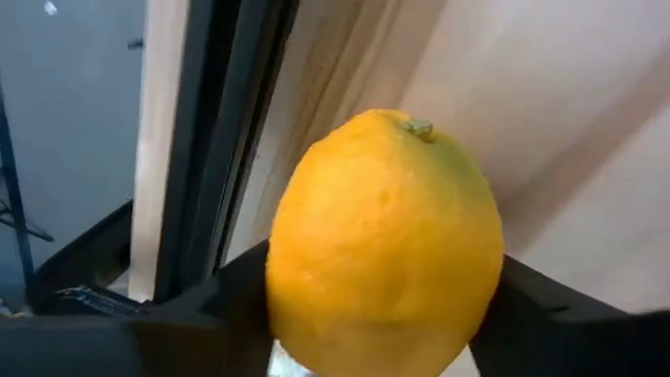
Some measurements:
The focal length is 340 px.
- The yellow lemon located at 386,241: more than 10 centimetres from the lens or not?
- no
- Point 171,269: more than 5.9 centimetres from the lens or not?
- yes
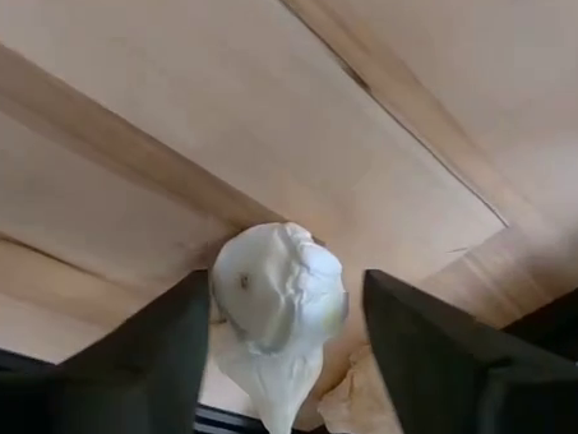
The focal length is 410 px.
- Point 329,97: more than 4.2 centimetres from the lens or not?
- yes
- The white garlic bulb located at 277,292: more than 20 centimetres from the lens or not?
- no
